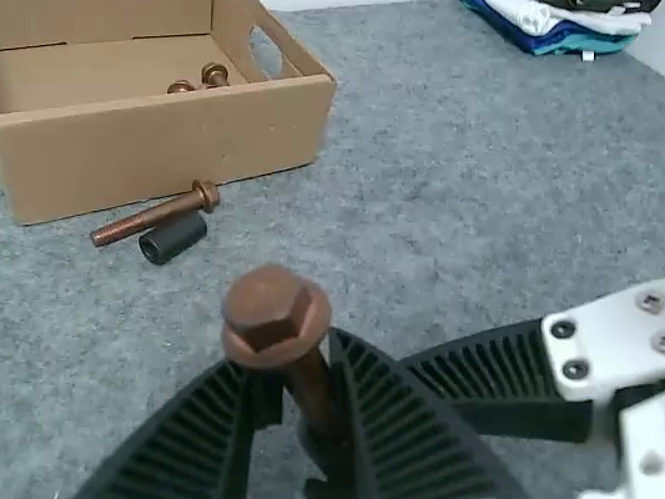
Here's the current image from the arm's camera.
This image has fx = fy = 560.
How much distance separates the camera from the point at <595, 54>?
0.631 meters

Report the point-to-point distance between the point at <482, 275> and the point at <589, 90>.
0.323 meters

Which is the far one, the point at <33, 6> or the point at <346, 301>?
the point at <33, 6>

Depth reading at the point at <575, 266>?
0.377 meters

